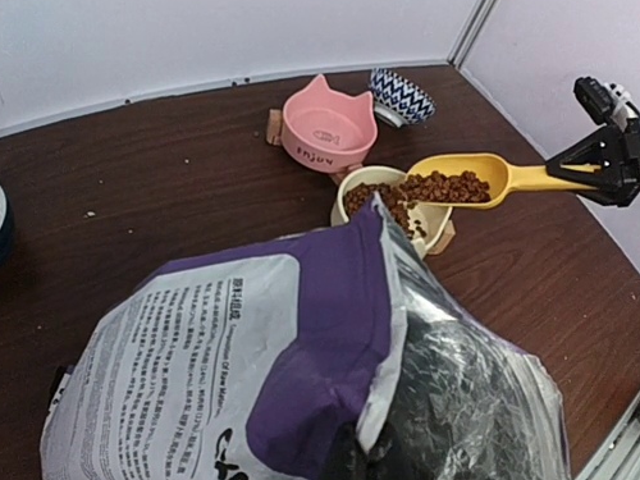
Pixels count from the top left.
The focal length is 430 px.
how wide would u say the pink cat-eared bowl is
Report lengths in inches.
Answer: 5.0 inches
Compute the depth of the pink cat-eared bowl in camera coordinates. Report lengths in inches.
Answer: 23.0 inches
